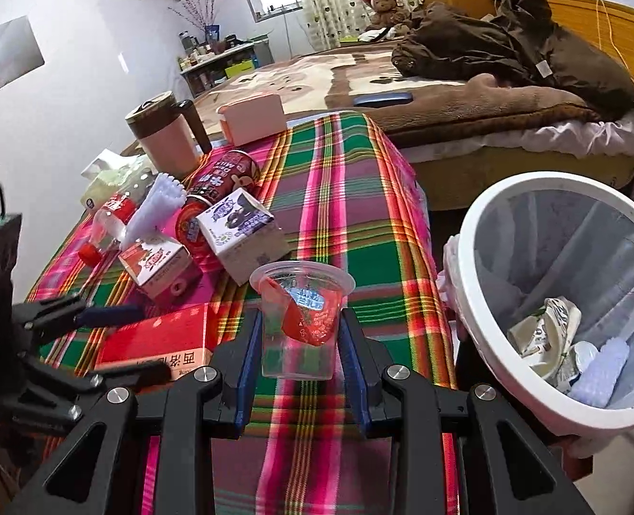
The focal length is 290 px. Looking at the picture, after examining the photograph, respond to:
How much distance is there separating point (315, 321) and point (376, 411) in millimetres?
45

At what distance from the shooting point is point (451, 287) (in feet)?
0.597

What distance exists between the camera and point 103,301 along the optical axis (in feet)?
0.820

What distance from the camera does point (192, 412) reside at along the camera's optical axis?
0.061m

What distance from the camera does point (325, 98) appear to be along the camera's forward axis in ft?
2.372

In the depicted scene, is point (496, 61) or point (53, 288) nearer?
point (53, 288)

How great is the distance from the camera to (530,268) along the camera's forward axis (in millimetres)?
278

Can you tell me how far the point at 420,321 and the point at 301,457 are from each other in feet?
0.325

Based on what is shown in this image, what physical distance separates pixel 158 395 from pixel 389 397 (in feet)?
0.215

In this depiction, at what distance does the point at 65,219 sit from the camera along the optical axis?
1058 mm

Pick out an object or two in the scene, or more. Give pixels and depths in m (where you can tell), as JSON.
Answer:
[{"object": "clear plastic cup", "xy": [300, 321]}, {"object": "red can", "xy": [217, 187], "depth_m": 0.259}, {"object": "white trash bin", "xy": [493, 224], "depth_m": 0.224}]

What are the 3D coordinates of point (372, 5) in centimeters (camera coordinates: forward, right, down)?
(173.9, 51.6, -208.0)

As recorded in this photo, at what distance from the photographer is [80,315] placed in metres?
0.170

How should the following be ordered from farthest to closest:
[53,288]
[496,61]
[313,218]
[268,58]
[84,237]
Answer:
[268,58], [496,61], [84,237], [53,288], [313,218]

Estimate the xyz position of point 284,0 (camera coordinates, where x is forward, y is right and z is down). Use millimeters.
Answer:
(1837, -235, -2258)

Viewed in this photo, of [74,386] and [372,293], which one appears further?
[372,293]

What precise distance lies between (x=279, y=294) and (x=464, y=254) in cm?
13.7

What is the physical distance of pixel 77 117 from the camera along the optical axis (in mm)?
1062
